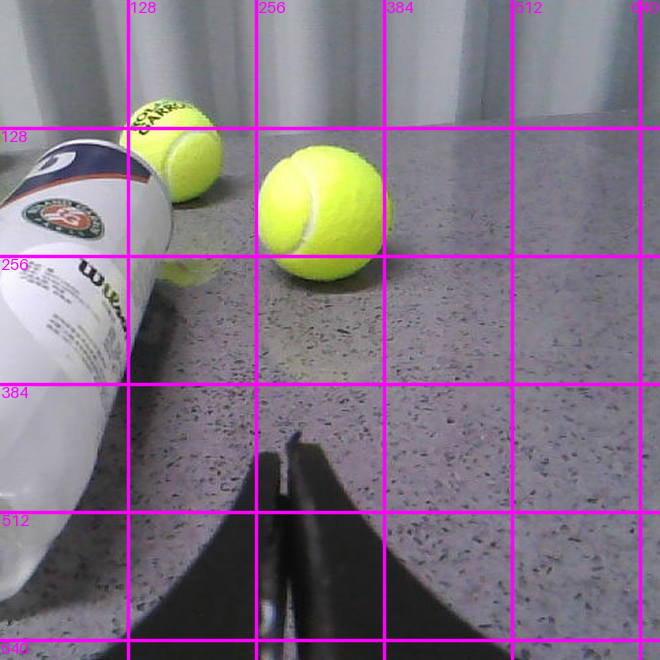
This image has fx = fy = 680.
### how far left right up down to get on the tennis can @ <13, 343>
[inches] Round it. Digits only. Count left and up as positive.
3, 0

